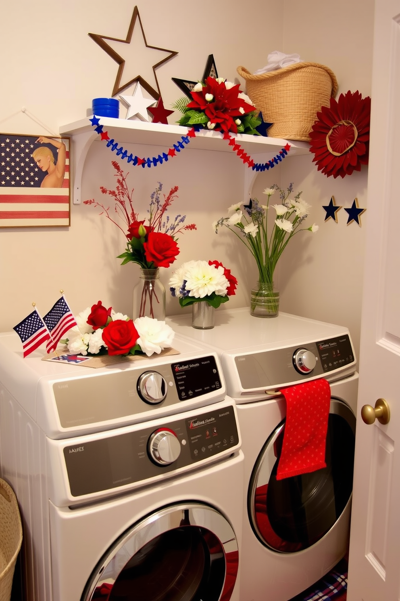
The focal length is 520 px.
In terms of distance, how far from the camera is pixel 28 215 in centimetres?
174

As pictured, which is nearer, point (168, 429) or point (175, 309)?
point (168, 429)

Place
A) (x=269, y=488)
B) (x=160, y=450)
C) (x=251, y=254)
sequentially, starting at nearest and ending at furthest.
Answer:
(x=160, y=450), (x=269, y=488), (x=251, y=254)

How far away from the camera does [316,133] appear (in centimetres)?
198

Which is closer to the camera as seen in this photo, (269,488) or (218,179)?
(269,488)

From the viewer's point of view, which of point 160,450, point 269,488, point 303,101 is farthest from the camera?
point 303,101

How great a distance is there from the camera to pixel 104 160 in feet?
6.20

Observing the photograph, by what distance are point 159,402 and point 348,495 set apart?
97 centimetres

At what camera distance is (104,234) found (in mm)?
1938

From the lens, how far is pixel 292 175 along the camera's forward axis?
2.34 meters

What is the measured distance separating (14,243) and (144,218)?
1.65ft

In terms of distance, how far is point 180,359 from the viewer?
1.46 m

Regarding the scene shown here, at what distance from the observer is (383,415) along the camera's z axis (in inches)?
51.1

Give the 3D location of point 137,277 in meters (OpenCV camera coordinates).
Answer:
(-0.25, -0.09, 2.05)

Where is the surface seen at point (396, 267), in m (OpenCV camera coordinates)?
(0.47, -0.08, 1.25)

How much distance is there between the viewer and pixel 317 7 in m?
2.14

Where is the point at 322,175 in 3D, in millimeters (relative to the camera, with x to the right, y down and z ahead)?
(515, -522, 2176)

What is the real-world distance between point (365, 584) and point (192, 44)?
76.8 inches

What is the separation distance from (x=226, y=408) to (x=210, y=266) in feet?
1.83

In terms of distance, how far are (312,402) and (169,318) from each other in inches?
27.2

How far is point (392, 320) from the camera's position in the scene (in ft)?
4.20

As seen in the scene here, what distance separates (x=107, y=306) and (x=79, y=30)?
0.97 m

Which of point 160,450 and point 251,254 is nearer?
point 160,450
